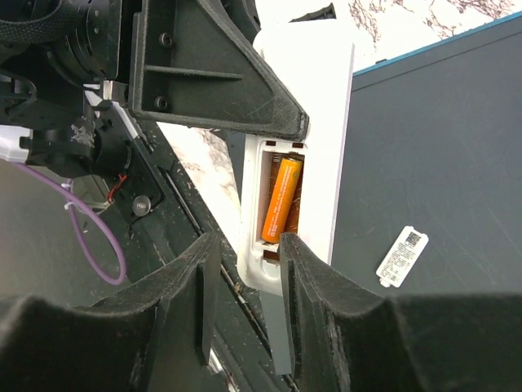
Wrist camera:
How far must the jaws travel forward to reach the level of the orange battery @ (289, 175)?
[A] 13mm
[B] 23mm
[B]
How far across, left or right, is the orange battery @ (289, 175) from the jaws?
right: 18mm
